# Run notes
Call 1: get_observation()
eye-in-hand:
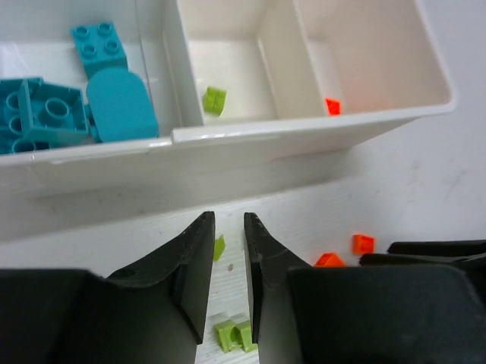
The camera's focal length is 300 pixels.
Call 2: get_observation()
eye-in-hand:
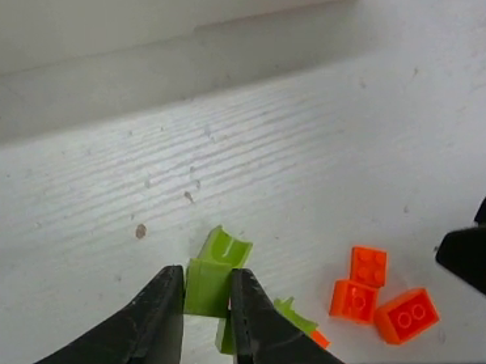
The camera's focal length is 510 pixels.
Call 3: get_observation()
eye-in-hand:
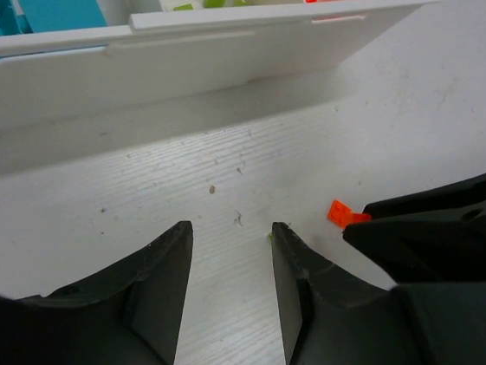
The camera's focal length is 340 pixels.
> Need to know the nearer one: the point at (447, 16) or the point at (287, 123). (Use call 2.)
The point at (287, 123)
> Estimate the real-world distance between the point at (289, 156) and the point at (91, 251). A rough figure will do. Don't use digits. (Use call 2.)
Nine centimetres
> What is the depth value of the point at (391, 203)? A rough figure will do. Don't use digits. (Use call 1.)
Twenty-eight centimetres
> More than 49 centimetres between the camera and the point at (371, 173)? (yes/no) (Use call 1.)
No
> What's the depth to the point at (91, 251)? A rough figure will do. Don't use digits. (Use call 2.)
Nineteen centimetres
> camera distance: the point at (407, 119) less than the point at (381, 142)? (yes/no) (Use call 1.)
Yes
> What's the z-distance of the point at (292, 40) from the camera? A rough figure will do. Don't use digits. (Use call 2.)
Twenty-five centimetres
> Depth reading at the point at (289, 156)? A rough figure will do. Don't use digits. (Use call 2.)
Twenty-three centimetres
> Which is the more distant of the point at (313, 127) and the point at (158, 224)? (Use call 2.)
The point at (313, 127)
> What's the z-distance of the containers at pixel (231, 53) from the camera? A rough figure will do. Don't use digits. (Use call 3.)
Twenty-one centimetres
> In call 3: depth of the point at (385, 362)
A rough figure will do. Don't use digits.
Four centimetres
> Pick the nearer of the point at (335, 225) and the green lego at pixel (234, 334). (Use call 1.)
The green lego at pixel (234, 334)
